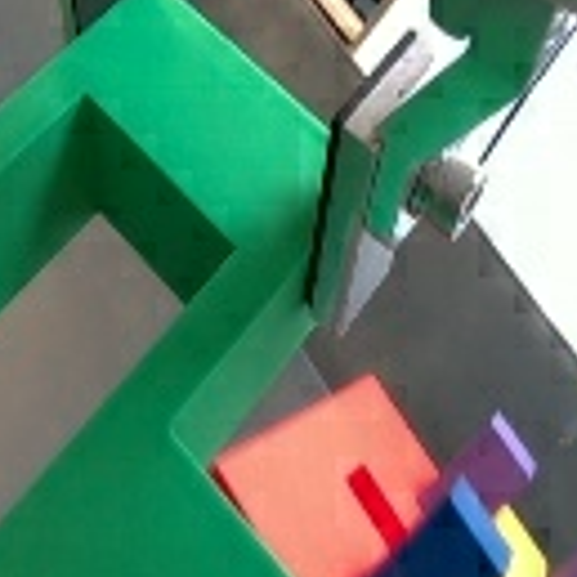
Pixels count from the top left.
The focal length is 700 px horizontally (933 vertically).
Q1. How far is the surface at (64, 292) from where the picture was taken? No need to be exact.
A1. I'd estimate 37cm.

Q2. What's the camera's distance to the surface at (266, 46)? No need to be exact.
A2. Around 60cm.

Q3. closer to camera: the surface at (87, 6) or the surface at (2, 449)?
A3. The surface at (87, 6) is the nearer one.

Q4. how far apart the surface at (2, 449) and the surface at (163, 96)
No need to be exact.
A4. Roughly 18cm.

Q5. distance camera the surface at (163, 96)
No need to be exact.
A5. Somewhere near 13cm.

Q6. From where this photo was taken, how far away is the surface at (471, 570)? No need to be exact.
A6. 28cm.

